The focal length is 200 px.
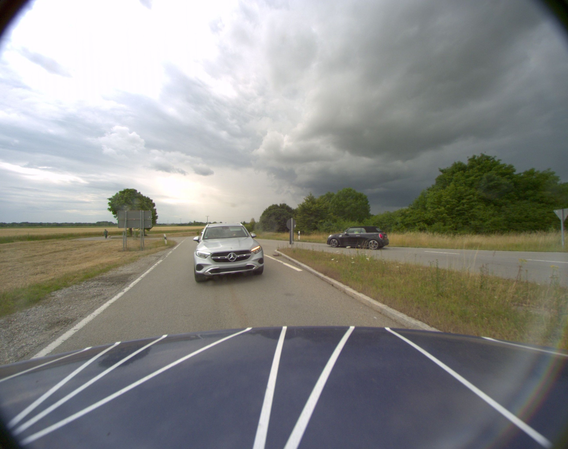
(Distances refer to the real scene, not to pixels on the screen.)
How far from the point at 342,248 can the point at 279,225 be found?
3139cm

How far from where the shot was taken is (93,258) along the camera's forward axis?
11970mm

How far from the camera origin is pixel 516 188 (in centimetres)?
2263

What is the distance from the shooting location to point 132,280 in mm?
6772

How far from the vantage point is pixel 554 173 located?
2098 cm

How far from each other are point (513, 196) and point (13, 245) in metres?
51.4

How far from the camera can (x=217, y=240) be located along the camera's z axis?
7.11 m

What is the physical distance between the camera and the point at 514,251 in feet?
37.3

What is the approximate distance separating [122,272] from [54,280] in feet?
6.24

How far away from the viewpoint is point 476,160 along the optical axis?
24499 mm

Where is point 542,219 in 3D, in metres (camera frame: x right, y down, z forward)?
(24.91, -0.73, 19.33)

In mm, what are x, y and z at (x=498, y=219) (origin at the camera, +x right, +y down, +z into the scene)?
(21517, -775, 20095)

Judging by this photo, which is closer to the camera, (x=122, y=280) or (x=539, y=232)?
(x=122, y=280)

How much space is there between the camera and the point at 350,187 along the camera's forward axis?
35.1 metres

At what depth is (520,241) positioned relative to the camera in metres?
13.4

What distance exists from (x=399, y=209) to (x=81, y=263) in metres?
30.2

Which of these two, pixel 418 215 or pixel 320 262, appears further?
pixel 418 215

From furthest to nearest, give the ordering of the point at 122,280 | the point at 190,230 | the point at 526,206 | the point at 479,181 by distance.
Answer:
the point at 190,230 → the point at 479,181 → the point at 526,206 → the point at 122,280

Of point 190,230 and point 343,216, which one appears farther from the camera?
point 190,230

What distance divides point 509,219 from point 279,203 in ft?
144

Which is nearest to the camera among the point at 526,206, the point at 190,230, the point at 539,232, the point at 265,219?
the point at 539,232

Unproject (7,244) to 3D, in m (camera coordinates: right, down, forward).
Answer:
(-29.16, 1.84, 20.96)

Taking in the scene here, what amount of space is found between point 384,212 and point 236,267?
27290 millimetres
